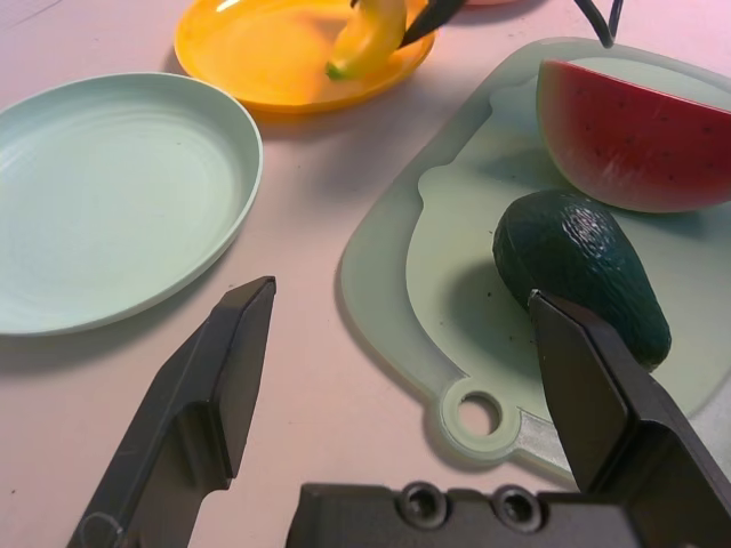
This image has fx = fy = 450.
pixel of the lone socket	not in this picture
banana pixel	[367, 35]
